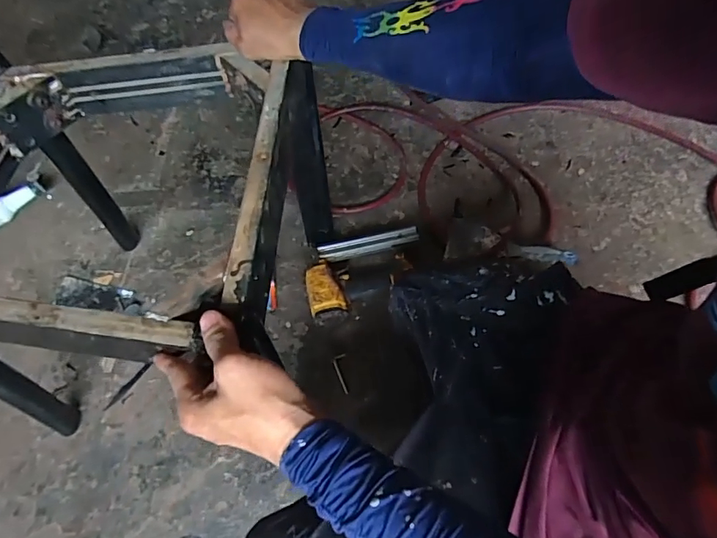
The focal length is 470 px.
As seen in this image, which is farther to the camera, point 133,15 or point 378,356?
point 133,15

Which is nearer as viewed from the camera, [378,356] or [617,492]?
[617,492]

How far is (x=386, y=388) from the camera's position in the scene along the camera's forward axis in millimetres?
767

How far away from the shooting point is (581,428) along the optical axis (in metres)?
0.427

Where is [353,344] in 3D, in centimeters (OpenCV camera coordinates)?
(-0.8, 13.1, 82.0)

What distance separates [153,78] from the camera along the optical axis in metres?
0.599

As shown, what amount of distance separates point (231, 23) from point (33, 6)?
4.444 feet

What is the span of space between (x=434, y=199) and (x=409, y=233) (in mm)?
129

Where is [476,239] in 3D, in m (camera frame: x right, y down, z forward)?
(0.225, -0.056, 0.902)

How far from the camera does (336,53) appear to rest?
49.9cm

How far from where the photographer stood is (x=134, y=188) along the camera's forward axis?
1042 millimetres

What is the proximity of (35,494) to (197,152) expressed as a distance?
718 mm

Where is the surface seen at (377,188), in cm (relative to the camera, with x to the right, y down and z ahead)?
(3.9, -17.0, 100.2)

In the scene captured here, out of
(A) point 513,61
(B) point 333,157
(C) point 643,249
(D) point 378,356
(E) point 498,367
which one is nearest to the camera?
(A) point 513,61

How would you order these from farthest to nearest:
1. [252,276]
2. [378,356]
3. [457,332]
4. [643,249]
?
[643,249]
[378,356]
[457,332]
[252,276]

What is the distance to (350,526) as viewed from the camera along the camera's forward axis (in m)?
0.289

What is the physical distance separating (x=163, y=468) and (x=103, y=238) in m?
0.489

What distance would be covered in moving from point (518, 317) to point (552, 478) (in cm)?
19.0

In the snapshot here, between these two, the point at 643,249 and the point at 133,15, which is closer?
the point at 643,249

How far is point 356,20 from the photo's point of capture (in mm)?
470

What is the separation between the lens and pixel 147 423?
2.518ft

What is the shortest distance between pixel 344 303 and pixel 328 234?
16.5cm

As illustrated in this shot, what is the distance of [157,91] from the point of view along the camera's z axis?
2.019 ft
